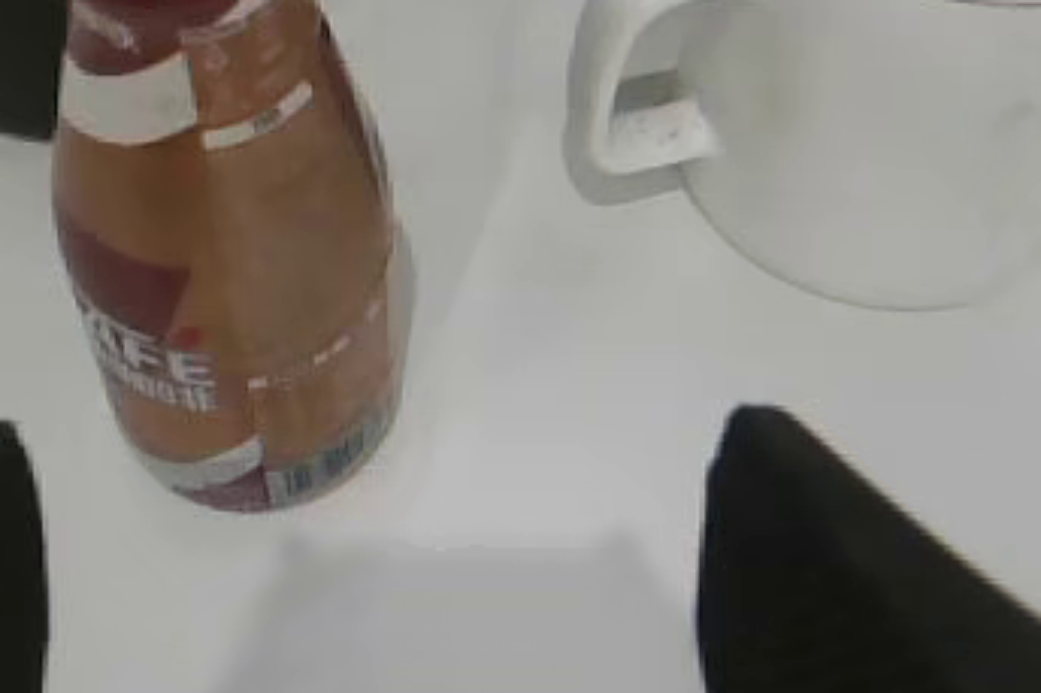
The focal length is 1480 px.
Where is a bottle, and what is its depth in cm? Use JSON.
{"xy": [222, 174], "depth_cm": 20.8}
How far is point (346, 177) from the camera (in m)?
0.224
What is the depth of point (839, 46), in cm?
26.1
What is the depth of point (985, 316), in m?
0.301
